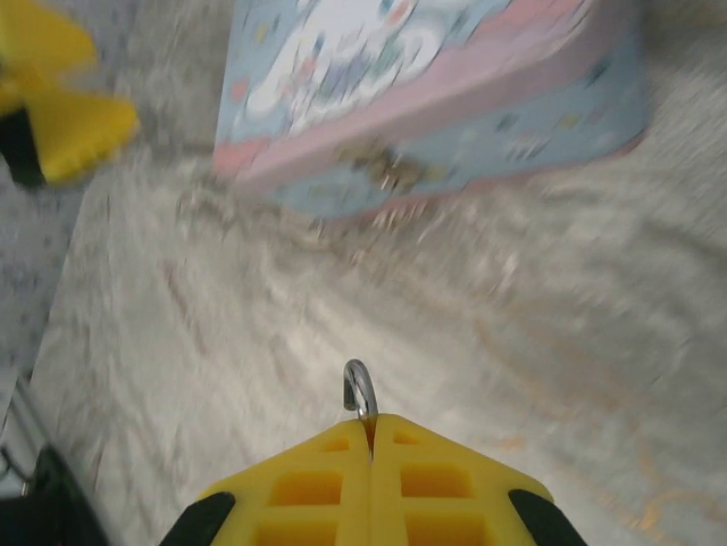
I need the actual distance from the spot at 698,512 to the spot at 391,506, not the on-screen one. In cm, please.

About 12.4 cm

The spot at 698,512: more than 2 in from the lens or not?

Yes

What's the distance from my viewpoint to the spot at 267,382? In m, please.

About 0.269 m

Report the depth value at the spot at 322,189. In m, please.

About 0.203 m

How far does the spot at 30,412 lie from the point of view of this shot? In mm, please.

About 564 mm

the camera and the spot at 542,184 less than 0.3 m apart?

Yes

